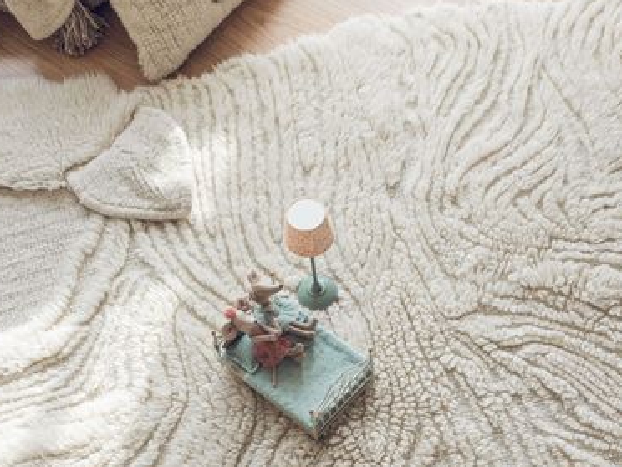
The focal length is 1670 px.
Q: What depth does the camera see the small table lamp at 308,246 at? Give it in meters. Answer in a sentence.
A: In this image, the depth of the small table lamp at 308,246 is roughly 2.212 meters.
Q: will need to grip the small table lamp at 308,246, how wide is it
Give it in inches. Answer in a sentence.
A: For the small table lamp at 308,246, the width is 2.1 inches.
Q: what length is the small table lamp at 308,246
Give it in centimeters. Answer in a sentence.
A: The overall length of the small table lamp at 308,246 works out to 14.8 centimeters.
